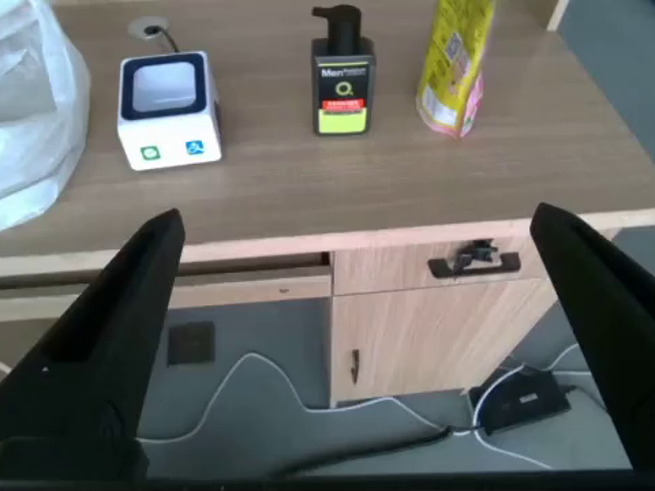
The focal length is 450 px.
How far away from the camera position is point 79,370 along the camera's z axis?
7.2 cm

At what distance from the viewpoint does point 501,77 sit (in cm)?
58.5

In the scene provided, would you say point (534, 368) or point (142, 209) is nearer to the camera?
point (142, 209)

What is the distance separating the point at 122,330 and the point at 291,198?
0.387 metres

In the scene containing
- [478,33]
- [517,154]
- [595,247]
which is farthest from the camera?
[517,154]

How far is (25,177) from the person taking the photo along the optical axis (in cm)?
39.9

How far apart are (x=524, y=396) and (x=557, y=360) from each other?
163mm

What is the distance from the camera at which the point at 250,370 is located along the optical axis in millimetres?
1188

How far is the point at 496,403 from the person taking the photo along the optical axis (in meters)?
1.137

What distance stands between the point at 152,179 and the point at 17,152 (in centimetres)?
12.6

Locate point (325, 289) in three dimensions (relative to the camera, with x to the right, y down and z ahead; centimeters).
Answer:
(-0.2, 5.7, 58.1)

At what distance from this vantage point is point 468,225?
17.87 inches

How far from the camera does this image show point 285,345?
1226mm

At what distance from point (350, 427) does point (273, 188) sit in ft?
2.761

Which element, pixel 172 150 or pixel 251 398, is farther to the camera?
pixel 251 398

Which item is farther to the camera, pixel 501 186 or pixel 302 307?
pixel 302 307

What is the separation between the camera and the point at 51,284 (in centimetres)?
49.7

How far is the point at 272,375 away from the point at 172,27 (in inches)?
34.01

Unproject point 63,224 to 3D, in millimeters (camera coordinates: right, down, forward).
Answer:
(-264, -21, 438)

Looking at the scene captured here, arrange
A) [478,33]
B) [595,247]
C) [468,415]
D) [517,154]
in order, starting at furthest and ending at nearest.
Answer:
[468,415] → [517,154] → [478,33] → [595,247]

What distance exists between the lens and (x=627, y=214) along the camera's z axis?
47.1cm

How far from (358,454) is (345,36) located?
3.215 feet

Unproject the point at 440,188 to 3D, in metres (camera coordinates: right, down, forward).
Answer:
(0.120, -0.061, 0.476)
